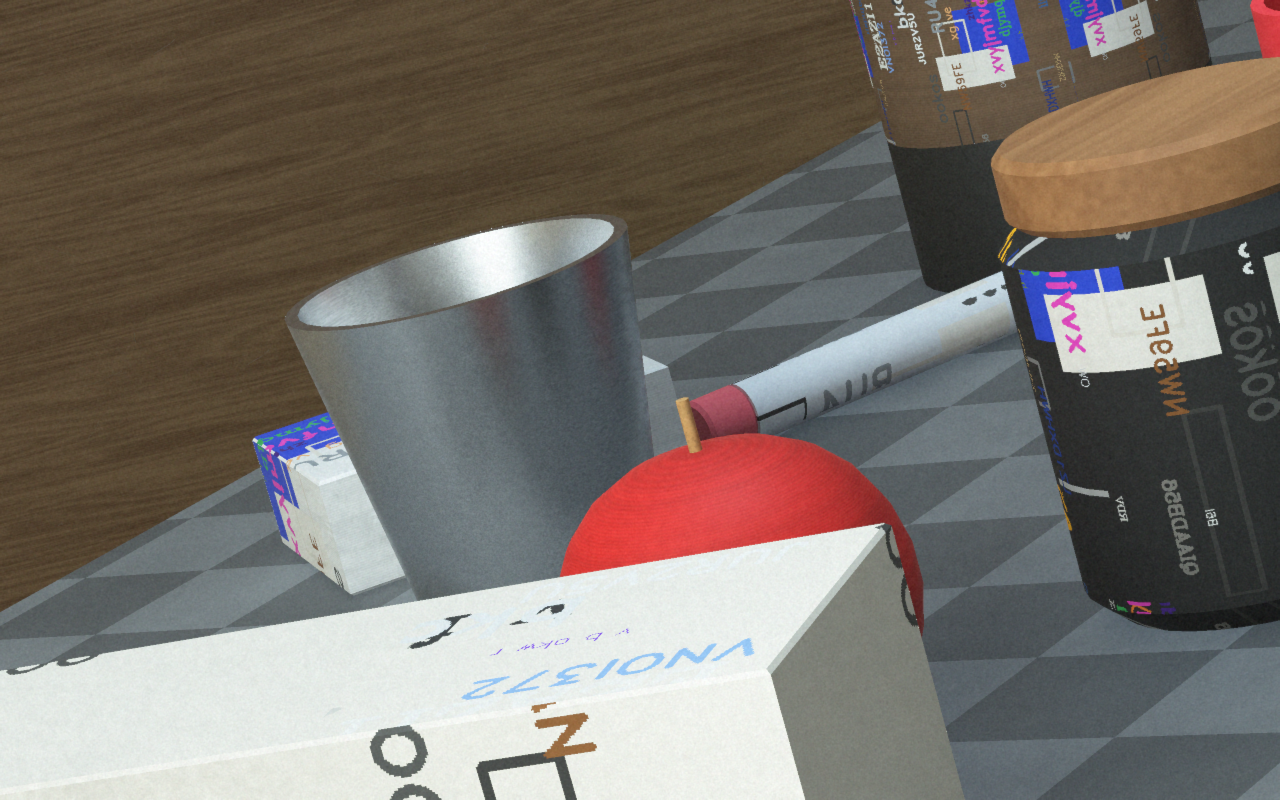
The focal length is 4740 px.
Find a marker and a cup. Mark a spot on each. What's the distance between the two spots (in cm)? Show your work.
Marker: pixel (859, 363), depth ≈ 115.2 cm
Cup: pixel (485, 393), depth ≈ 101.4 cm
Gap in the image plane ≈ 8.7 cm
Depth gap = 115.2 - 101.4 = 13.8 cm
Distance = √(gap in the image plane² + depth gap²) = √(8.7² + 13.8²) = 16.3 cm
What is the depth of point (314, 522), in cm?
112.3
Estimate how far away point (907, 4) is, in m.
1.22
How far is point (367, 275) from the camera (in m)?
1.07
